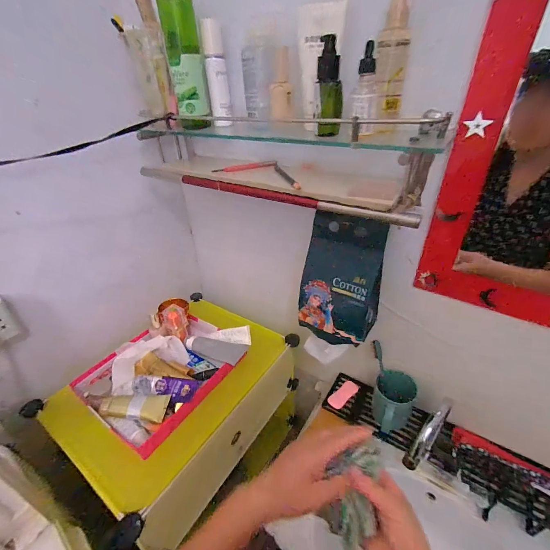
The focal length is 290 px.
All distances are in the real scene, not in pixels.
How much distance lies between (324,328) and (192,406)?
0.970 ft

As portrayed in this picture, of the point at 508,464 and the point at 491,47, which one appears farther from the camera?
the point at 508,464

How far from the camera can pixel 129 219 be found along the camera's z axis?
71.0cm

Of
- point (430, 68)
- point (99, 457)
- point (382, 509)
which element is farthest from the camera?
point (99, 457)

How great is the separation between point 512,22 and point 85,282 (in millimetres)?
836

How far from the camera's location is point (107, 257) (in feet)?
2.275

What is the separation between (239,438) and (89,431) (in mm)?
289

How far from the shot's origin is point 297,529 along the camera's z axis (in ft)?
1.876

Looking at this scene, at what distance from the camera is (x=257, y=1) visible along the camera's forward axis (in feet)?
1.564

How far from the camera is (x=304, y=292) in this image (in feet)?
1.868

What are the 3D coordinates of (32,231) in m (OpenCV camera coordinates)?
(-0.452, -0.081, 0.541)

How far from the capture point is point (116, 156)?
0.627 metres

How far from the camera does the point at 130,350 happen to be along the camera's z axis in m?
0.645

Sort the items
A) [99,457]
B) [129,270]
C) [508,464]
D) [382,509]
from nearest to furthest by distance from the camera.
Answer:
[382,509] < [99,457] < [508,464] < [129,270]

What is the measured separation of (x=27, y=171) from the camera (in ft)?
1.644

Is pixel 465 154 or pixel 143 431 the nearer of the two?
pixel 465 154

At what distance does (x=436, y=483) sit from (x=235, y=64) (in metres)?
0.946

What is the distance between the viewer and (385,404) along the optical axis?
60.0 cm

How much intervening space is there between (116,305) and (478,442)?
0.869m

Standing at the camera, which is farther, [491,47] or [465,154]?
[465,154]

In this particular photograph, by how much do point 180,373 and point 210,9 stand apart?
26.86 inches

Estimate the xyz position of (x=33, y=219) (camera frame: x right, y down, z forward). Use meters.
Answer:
(-0.447, -0.102, 0.538)

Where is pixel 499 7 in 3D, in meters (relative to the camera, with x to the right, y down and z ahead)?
(0.253, -0.302, 0.328)
